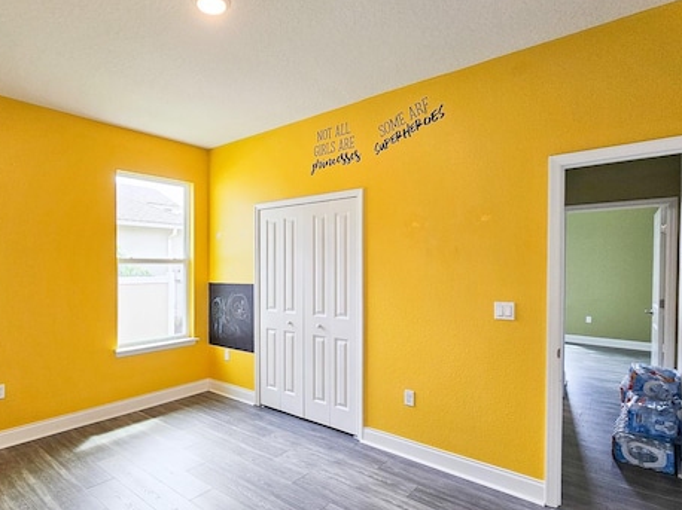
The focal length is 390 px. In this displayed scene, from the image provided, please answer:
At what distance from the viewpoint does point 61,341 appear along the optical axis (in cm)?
316

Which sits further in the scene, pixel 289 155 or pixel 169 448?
pixel 289 155

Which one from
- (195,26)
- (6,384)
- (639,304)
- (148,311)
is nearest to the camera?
(195,26)

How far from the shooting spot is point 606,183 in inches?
165

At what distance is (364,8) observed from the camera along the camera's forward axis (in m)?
2.27

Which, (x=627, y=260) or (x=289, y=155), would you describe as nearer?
(x=289, y=155)

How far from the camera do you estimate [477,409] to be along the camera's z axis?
2776 mm

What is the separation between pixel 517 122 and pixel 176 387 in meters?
3.96

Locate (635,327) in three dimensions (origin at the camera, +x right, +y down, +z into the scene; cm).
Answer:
(512, 137, 766)

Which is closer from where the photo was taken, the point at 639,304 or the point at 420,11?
the point at 420,11

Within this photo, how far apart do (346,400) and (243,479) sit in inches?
46.0

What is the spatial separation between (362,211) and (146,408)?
295 cm

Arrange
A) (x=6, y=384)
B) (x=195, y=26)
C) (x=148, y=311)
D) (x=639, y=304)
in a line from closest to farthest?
(x=195, y=26), (x=6, y=384), (x=148, y=311), (x=639, y=304)

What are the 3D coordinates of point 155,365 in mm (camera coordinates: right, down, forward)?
(-2024, 1200, 3883)

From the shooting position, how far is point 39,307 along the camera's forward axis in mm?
3042

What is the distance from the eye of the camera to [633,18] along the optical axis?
2523mm

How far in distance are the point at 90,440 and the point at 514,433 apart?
3.29m

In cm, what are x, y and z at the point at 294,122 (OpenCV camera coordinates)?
(-49, -124, 387)

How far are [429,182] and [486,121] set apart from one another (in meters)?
0.51

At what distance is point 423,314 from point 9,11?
10.4 ft

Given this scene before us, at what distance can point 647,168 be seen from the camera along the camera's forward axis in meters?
4.04

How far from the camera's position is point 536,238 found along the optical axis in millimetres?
2681

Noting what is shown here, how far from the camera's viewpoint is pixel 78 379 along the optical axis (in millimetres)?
3233
